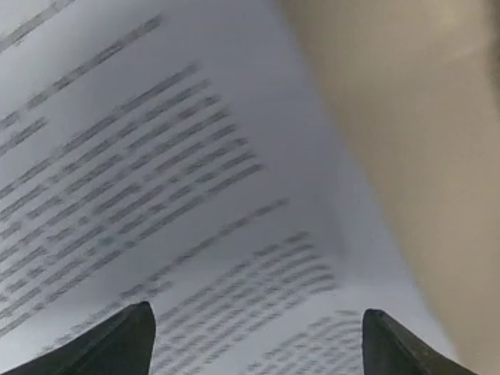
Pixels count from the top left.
**Question:** Tell me the sideways offset of the sheet at (82, 129) relative to the end effector. (in cm)
**Answer:** The off-center distance of the sheet at (82, 129) from the gripper centerline is 4.2 cm to the left.

**Question:** Measured only along the gripper's pointing direction, how far away from the fingertips is the sheet at (82, 129)? (in cm)
**Answer:** In the pointing direction, the distance still to close between the jaws and the sheet at (82, 129) is 2.8 cm.

